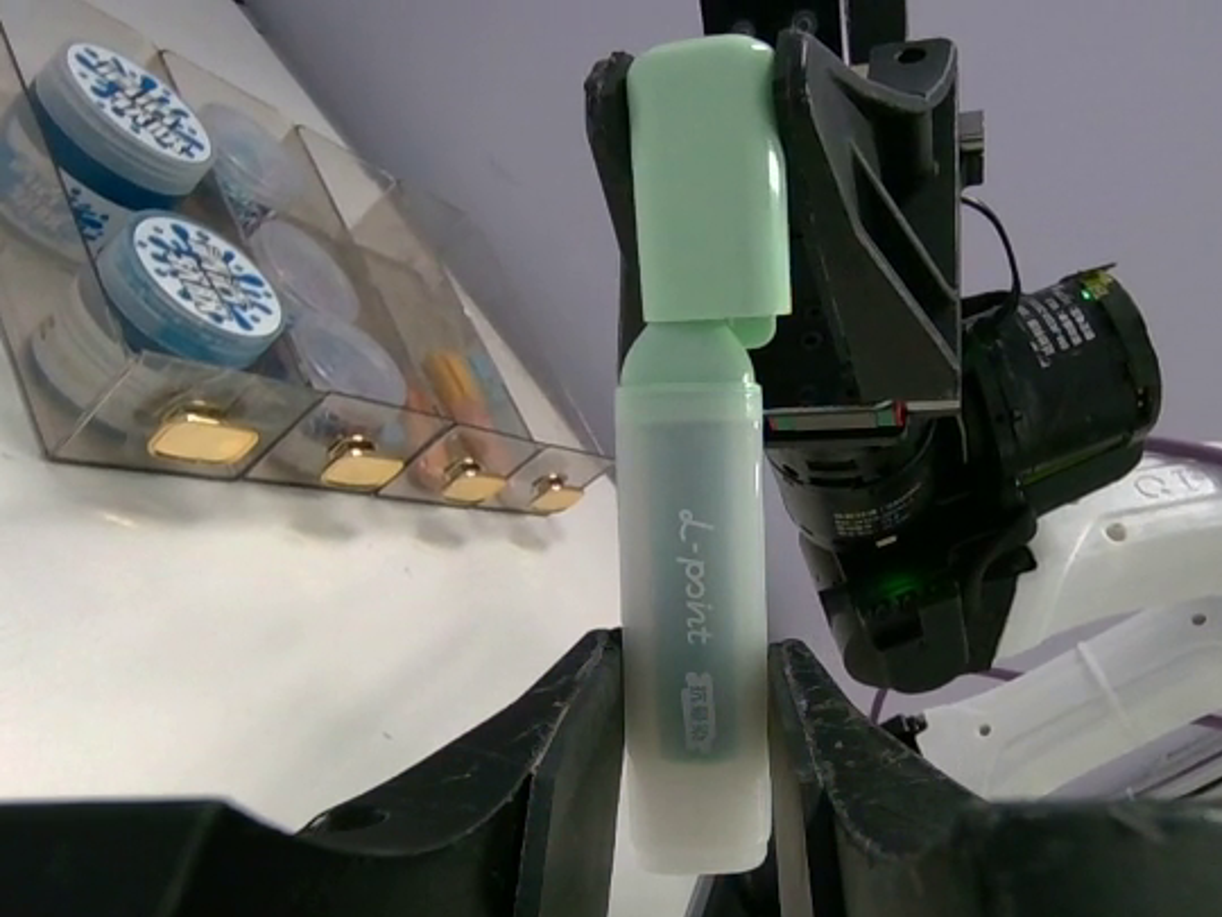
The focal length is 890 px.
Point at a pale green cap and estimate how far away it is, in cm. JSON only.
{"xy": [711, 213], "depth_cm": 13.4}
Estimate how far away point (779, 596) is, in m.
0.794
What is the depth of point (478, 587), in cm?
49.6
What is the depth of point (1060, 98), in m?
0.623
